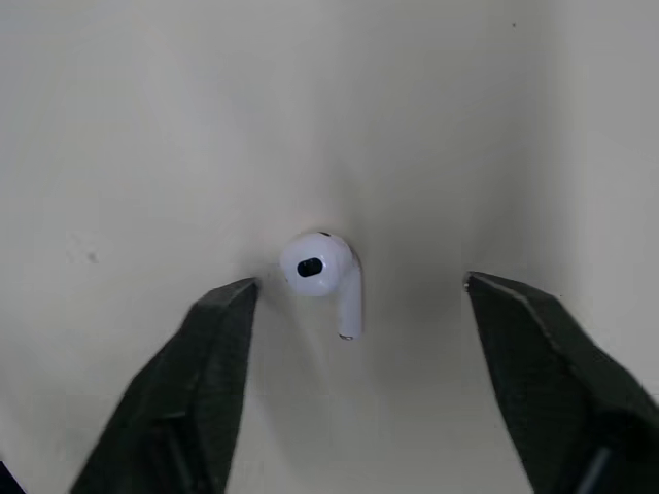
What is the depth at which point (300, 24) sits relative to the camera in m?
0.09

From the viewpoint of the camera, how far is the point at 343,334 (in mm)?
108

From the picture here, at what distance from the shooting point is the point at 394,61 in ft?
0.29

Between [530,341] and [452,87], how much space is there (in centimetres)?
5.7

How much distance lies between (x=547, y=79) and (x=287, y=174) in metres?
0.06

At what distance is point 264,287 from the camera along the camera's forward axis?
0.10m

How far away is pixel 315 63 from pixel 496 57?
0.130ft

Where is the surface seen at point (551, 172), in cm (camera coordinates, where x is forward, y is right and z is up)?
(9.5, 5.2, 1.8)

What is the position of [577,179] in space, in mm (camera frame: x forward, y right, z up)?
(96, 59, 17)

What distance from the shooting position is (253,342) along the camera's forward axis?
109 millimetres

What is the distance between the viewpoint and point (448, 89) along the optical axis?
0.09 meters

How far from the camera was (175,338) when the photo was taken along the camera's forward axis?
0.07 m

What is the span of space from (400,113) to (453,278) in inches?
1.71

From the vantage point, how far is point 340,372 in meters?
0.11

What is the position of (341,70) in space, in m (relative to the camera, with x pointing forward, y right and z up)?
(0.089, 0.002, 0.040)

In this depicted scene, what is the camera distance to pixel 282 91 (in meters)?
0.09

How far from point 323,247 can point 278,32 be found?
0.05 meters
